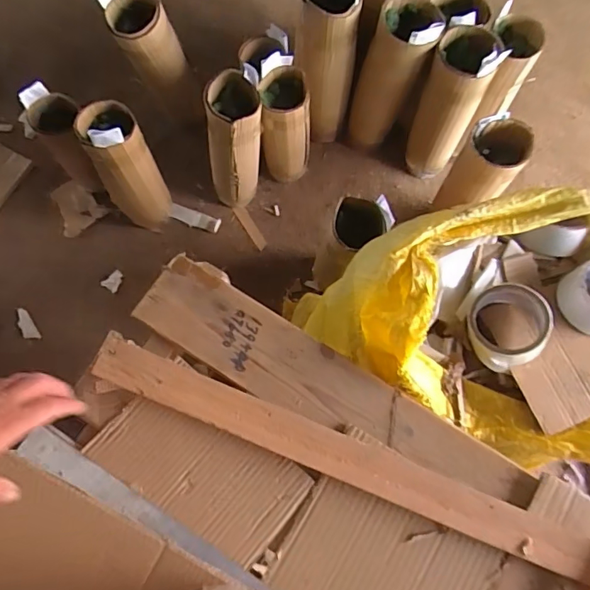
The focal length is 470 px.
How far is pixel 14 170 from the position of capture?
1382 millimetres

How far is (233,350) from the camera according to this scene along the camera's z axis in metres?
0.539

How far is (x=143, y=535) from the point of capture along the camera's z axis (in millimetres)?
476

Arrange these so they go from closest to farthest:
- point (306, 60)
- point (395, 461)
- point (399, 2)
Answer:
1. point (395, 461)
2. point (399, 2)
3. point (306, 60)

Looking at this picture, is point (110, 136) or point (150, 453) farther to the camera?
point (110, 136)

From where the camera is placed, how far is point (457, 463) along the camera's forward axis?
518mm

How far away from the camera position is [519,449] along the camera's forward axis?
555 mm

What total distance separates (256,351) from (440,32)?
784 millimetres

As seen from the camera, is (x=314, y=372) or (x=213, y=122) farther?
(x=213, y=122)

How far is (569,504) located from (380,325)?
271 mm

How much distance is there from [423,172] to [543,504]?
1030mm

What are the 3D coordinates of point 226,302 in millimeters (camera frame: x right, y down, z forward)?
(-80, 9, 556)

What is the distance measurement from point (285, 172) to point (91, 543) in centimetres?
103.5

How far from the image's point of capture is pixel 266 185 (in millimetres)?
1377

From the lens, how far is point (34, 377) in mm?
466

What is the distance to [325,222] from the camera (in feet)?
4.454

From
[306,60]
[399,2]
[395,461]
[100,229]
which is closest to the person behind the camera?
[395,461]

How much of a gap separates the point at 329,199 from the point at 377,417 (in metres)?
0.960

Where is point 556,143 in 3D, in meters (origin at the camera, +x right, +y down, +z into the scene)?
(0.784, -0.454, 1.421)

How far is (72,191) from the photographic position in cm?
134.7

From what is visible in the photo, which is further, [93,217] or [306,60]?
[93,217]

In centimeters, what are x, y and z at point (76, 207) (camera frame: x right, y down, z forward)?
(-61.9, -24.7, 134.1)

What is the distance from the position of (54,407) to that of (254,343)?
0.691 feet
